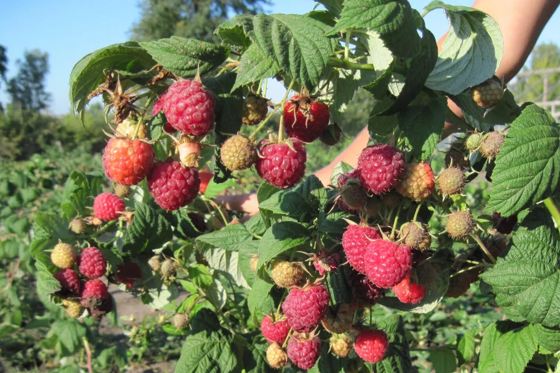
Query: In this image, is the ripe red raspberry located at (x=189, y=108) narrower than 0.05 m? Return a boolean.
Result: True
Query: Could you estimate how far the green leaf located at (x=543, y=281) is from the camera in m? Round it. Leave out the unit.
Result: 0.34
